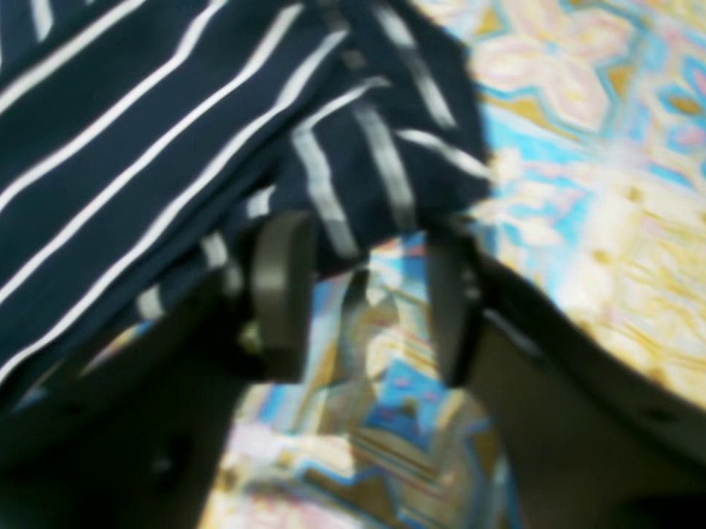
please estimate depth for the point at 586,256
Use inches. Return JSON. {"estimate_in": 6.7}
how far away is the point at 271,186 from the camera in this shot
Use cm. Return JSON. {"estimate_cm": 16.9}
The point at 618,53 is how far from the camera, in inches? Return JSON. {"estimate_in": 7.6}
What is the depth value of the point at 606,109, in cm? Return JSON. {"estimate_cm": 18.6}
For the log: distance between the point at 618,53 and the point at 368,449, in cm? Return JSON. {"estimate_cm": 21.9}
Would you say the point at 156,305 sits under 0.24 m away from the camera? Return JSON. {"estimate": true}
